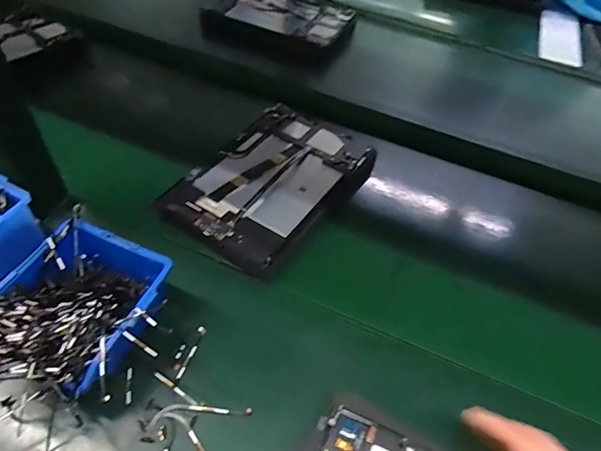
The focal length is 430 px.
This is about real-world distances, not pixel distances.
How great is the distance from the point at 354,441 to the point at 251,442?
0.270ft

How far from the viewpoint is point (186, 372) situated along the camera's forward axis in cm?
36.8

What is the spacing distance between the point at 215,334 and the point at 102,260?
13.5cm

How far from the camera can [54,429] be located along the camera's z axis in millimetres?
325

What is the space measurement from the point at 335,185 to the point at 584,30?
27.49 inches

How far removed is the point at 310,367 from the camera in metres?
0.392

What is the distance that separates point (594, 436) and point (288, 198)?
0.370 m

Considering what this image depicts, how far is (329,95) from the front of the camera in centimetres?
86.3

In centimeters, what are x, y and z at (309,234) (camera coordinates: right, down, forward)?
(1.0, 1.1, 46.8)

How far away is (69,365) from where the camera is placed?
1.035 ft

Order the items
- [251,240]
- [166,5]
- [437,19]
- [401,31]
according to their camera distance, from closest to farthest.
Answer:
[251,240] → [401,31] → [437,19] → [166,5]

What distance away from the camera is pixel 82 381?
12.26 inches

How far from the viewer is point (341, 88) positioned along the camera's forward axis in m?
0.870

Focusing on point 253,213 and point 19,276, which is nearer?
point 19,276

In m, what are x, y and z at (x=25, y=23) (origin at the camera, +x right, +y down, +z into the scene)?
(-0.435, -0.318, 0.691)

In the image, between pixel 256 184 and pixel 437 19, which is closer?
pixel 256 184

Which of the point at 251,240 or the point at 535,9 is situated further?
the point at 535,9

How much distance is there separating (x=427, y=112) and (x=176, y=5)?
844mm

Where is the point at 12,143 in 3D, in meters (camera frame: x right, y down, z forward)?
(-0.439, -0.124, 0.656)

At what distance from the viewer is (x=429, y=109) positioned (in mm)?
993

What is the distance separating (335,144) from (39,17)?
1.816 ft

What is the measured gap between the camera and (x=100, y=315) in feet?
1.161

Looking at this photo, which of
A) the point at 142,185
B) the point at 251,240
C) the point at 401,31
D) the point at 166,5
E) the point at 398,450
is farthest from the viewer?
the point at 166,5
